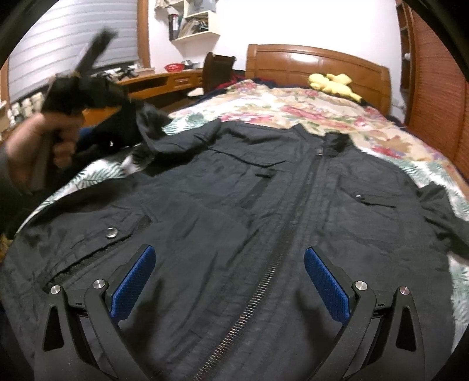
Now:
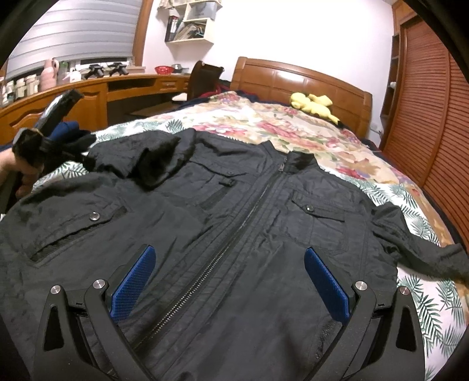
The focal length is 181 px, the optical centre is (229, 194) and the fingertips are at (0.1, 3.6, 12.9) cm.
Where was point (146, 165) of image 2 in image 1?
[169, 164]
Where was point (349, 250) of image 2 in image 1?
[407, 242]
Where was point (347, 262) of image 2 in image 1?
[408, 256]
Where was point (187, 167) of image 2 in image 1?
[217, 161]
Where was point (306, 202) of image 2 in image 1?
[355, 188]
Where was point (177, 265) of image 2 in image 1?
[223, 288]
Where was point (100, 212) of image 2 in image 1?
[118, 227]
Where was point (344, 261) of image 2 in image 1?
[404, 255]
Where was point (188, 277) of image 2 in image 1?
[239, 303]
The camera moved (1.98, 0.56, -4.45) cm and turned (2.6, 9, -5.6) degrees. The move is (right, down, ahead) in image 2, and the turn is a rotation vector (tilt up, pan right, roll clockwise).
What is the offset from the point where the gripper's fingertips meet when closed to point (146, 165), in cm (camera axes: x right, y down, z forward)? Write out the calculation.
Same point in image 1: (169, 164)
Lens distortion: small
With the camera's turn undone = (169, 164) rotated by (-2.6, -9, 5.6) degrees = (139, 163)
Shift in x = 139 - 146 = -7 px, too small to triangulate
Depth ~ 29.4 cm
Right of the camera ~ -14.6 cm
Down from the camera ~ -5.2 cm
From the fingertips = (right, down, depth) - fingertips = (-14.6, -5.2, 29.4) - (0.1, 3.6, 12.9) = (-14.7, -8.8, 16.5) cm
Between the fingers? no
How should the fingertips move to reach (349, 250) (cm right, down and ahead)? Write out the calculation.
Same point in image 1: (407, 242)
Lens distortion: too large to triangulate
Depth ~ 21.2 cm
Right of the camera ~ 17.6 cm
Down from the camera ~ 8.2 cm
From the fingertips = (right, down, depth) - fingertips = (17.6, 8.2, 21.2) - (0.1, 3.6, 12.9) = (17.5, 4.6, 8.3) cm
Between the fingers? no
